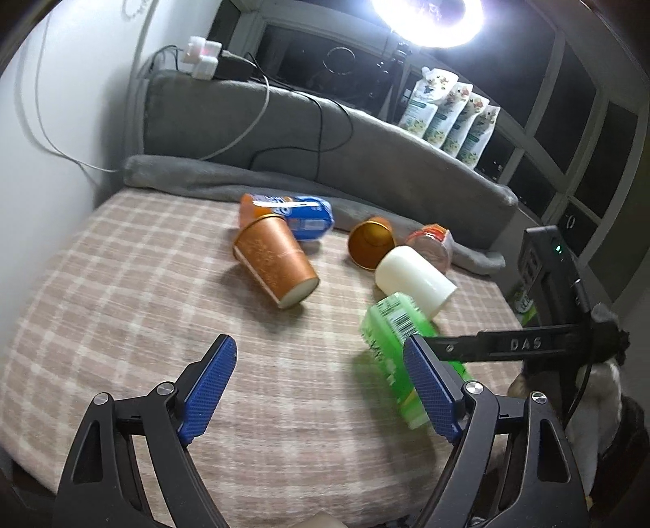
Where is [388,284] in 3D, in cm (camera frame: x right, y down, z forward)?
(8.8, 1.9, 31.5)

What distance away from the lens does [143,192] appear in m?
0.332

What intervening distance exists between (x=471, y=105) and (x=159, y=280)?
78.9cm

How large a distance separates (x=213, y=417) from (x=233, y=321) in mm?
99

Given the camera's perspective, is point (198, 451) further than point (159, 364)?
No

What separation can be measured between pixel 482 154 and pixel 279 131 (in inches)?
53.67

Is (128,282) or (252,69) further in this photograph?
(252,69)

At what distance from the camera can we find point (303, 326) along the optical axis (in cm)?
25.8

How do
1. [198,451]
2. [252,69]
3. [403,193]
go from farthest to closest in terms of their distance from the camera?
1. [403,193]
2. [252,69]
3. [198,451]

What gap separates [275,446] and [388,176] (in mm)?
443

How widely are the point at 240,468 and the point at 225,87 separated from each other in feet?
1.590

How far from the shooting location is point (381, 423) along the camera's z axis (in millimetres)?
196

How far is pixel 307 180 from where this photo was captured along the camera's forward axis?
0.421 m

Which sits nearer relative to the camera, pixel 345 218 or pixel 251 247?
pixel 251 247

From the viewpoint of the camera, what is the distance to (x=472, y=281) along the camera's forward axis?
477 millimetres

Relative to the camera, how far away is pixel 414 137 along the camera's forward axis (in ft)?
1.287

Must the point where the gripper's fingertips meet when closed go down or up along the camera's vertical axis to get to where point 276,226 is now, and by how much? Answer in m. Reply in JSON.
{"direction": "up", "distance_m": 0.081}

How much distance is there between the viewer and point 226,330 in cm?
22.1

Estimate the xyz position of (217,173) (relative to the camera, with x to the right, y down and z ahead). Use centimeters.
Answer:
(-16.8, -15.8, 36.4)

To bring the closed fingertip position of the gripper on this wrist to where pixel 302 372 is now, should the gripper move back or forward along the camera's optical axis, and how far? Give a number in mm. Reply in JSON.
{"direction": "forward", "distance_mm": 85}

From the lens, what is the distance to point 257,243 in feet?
0.813

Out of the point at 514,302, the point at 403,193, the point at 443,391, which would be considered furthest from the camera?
the point at 514,302

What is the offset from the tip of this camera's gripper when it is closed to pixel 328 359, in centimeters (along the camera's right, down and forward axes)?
(0.8, 5.4, 10.6)

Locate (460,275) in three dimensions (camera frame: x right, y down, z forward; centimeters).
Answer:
(30.2, 1.2, 47.8)

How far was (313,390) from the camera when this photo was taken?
205 millimetres

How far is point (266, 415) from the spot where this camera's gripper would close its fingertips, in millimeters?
102

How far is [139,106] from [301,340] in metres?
0.479
